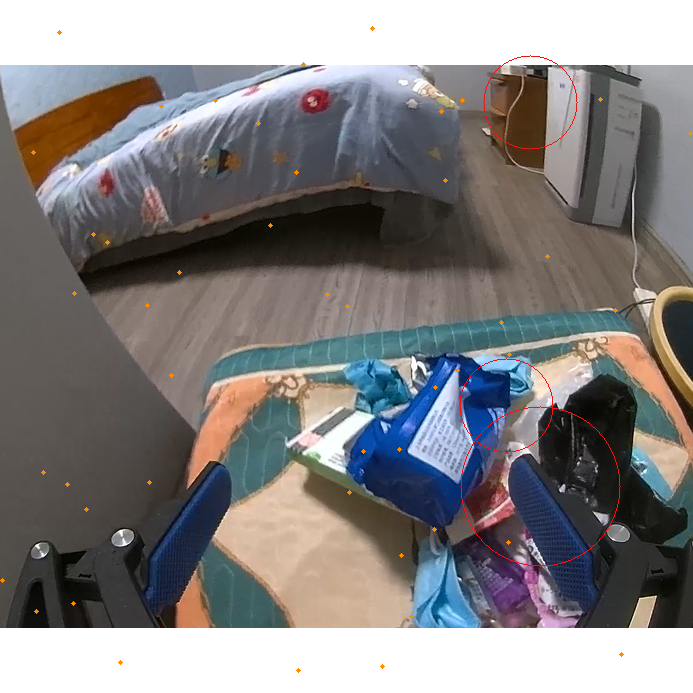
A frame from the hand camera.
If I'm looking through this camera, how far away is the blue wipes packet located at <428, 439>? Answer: About 180mm
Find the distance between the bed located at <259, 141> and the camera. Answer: About 804mm
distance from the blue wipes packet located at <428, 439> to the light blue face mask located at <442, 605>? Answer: About 103mm
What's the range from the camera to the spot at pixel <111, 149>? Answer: About 1205mm
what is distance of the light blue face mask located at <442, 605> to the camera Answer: About 154mm
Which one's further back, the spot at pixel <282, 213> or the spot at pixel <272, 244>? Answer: The spot at pixel <272, 244>
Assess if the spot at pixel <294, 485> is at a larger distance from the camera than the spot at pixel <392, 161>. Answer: Nope
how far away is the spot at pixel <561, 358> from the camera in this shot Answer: About 292mm
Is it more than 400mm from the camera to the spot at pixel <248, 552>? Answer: Nope
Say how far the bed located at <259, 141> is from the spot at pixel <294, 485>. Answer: About 885mm
